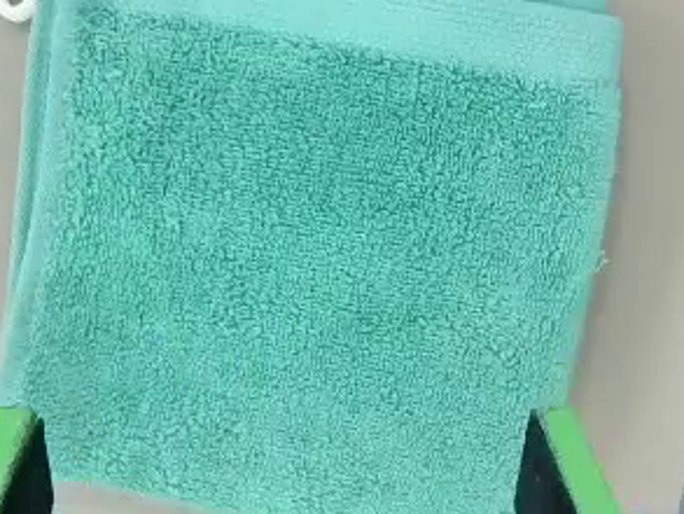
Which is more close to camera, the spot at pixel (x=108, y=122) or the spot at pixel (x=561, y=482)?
spot at pixel (x=561, y=482)
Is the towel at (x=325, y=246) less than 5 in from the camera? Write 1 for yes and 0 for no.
0
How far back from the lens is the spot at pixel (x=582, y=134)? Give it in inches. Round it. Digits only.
9
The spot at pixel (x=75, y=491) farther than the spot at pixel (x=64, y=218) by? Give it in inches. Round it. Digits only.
2
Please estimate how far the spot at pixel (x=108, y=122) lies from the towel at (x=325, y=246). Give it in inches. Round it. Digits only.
3
